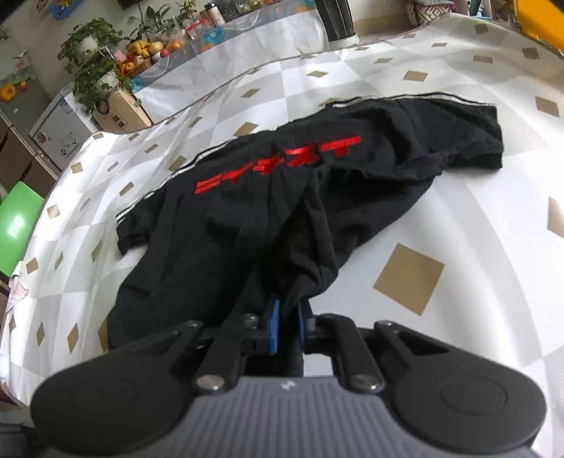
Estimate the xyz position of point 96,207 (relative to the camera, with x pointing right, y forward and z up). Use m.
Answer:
(-0.492, 0.541, 0.092)

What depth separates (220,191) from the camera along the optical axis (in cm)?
31.3

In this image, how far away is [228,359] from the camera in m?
0.066

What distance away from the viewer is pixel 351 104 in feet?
1.139

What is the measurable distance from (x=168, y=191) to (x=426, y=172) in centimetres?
32.8

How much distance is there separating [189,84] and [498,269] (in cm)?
173.2

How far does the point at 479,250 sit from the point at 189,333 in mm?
202

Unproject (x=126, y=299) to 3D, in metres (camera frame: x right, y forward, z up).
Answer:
(-0.179, 0.247, -0.062)

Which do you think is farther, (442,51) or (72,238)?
(72,238)

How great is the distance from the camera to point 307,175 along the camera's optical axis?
0.885 ft

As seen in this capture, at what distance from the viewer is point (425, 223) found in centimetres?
19.6

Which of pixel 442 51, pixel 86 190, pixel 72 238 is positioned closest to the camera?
pixel 442 51

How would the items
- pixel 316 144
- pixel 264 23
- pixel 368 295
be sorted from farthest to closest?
pixel 264 23 > pixel 316 144 > pixel 368 295

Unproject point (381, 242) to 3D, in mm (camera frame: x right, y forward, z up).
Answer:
(72, 194, 0)

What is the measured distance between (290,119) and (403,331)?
1.427 feet

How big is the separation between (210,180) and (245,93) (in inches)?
15.23

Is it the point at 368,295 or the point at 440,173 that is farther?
the point at 440,173

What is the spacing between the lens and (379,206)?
0.182 m

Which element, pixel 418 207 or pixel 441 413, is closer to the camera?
pixel 441 413

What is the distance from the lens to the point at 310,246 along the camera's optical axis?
5.91 inches

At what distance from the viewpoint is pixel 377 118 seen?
0.277m

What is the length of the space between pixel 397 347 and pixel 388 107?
0.998ft

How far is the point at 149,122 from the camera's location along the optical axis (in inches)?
55.73
